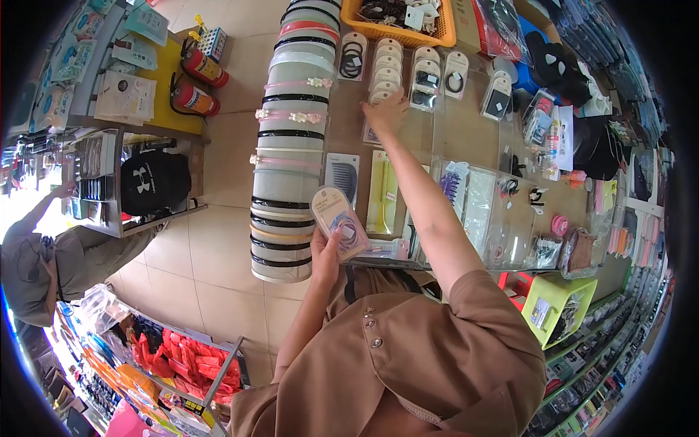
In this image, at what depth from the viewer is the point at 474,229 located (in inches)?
23.15

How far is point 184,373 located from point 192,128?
179.1cm

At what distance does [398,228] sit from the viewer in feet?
1.871

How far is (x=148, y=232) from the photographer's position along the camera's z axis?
103.6 centimetres

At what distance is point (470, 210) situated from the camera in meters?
0.558

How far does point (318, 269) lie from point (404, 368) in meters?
0.248

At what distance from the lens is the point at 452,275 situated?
9.87 inches

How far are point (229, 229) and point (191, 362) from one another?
1.138 meters

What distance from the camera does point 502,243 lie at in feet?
1.925

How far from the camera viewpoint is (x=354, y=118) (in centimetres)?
52.3

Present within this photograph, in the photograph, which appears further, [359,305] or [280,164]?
[280,164]

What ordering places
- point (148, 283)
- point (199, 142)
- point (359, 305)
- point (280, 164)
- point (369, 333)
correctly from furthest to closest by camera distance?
point (148, 283) → point (199, 142) → point (280, 164) → point (359, 305) → point (369, 333)

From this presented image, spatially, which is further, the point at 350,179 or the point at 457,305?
the point at 350,179

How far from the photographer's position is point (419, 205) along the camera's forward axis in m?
0.350

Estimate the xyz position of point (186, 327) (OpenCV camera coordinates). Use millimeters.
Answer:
(-1378, 968, 1478)

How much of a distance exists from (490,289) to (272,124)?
1.434ft

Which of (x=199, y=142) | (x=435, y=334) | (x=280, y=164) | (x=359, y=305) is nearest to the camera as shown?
(x=435, y=334)

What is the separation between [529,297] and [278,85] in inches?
59.76

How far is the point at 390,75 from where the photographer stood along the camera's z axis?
1.450 feet

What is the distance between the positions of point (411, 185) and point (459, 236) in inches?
4.76

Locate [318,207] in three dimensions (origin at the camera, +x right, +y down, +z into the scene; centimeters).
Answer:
(-3.9, -2.2, 41.0)

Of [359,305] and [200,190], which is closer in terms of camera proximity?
[359,305]

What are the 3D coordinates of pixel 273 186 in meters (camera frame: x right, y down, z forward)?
(-0.128, -0.062, 0.412)
